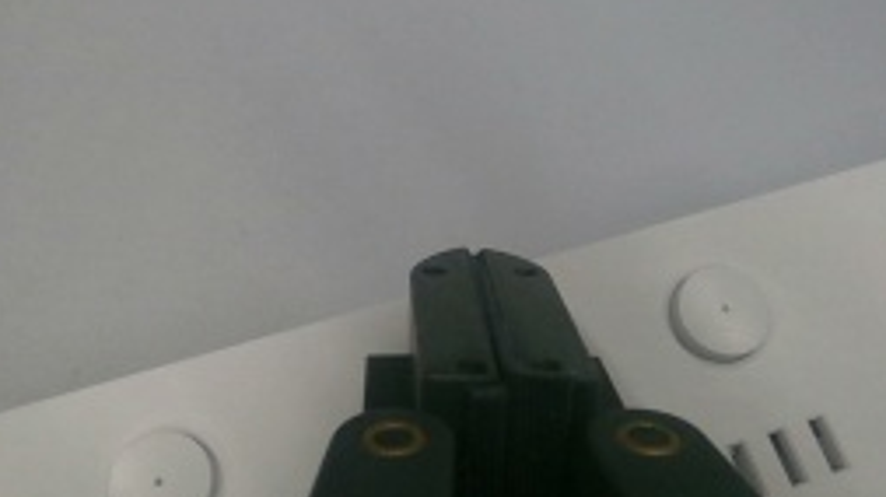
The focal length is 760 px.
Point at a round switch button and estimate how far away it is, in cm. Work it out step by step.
Location: (719, 313)
Edge pixels: (670, 315), (768, 315)
Size in pixels = 768 − 670 = 98 px
Actual size ≈ 1.4 cm
Depth = focal length × actual size / size in pixels = 760 × 1.4 / 98 = 10.9 cm
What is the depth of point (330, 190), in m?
0.157
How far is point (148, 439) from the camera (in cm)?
10.5
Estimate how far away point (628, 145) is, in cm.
16.2
